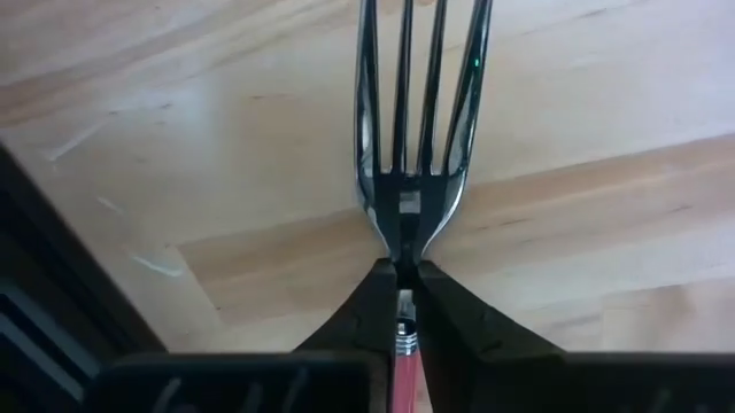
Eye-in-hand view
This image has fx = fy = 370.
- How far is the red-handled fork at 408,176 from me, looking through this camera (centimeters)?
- 9.2cm
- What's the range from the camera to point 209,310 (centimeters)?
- 12.7cm
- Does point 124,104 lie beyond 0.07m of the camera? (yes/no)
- yes
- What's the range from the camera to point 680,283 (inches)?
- 4.3in
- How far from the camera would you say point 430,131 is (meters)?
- 0.088m
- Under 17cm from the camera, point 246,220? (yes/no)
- yes
